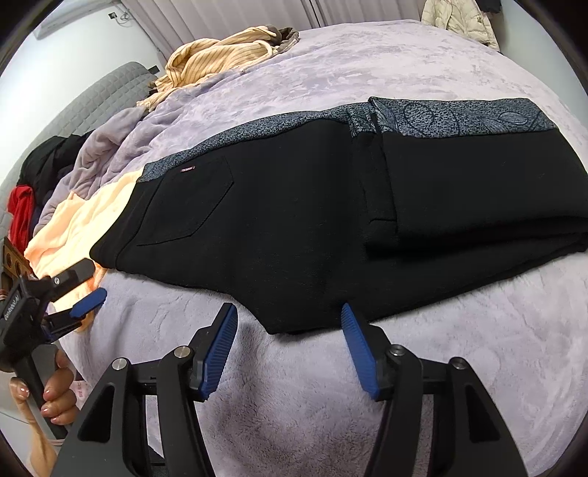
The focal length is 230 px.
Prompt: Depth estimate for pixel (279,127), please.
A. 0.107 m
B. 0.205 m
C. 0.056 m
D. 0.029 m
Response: B. 0.205 m

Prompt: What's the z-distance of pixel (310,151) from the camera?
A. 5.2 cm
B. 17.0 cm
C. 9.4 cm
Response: B. 17.0 cm

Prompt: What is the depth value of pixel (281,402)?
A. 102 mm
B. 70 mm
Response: A. 102 mm

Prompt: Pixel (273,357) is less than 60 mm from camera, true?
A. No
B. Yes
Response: A. No

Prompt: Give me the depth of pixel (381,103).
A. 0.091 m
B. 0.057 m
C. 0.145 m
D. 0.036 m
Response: C. 0.145 m

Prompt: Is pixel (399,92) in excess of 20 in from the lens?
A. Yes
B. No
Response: B. No

